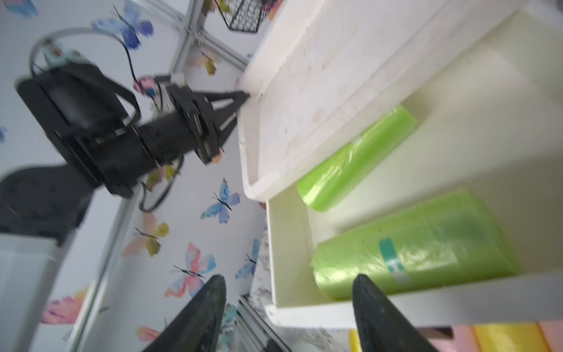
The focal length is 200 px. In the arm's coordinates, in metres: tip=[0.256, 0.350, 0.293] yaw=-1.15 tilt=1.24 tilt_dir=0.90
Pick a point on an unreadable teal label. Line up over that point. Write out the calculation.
Unreadable teal label: at (392, 256)
Going straight down, the gripper lands at: (407, 293)
Error right in the image ~ 0.017 m (as if seen from straight overhead; perspective puts the point's pixel left of the landing spot)
Error up in the image ~ 0.020 m
Image right, in the arm's axes = (cos(yaw), sin(yaw)) = (cos(-1.15), sin(-1.15)) = (0.408, -0.913)
Image up, in the arm's axes = (-sin(yaw), cos(yaw)) = (0.913, 0.408)
Move = error right * image right + error up * image up = 0.017 * (0.408, -0.913) + 0.020 * (0.913, 0.408) = (0.025, -0.007) m
Goal = tip + move = (0.256, 0.350) + (0.025, -0.007) = (0.281, 0.343) m
Distance to move = sqrt(0.025**2 + (-0.007)**2) = 0.026 m
Lined up already (within 0.02 m)? 0.026 >= 0.02, so no
